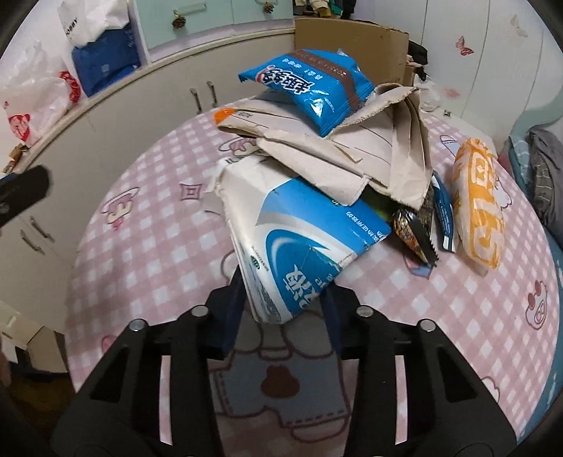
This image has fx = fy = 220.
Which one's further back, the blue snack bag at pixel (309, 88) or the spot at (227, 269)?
the spot at (227, 269)

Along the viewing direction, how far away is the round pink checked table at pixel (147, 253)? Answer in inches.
6.0 inches

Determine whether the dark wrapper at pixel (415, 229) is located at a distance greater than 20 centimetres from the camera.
nope

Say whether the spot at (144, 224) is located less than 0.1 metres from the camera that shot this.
nope

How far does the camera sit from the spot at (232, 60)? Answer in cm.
63.2 centimetres

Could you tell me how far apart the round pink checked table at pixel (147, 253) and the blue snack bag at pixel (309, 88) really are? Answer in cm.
17.3 centimetres

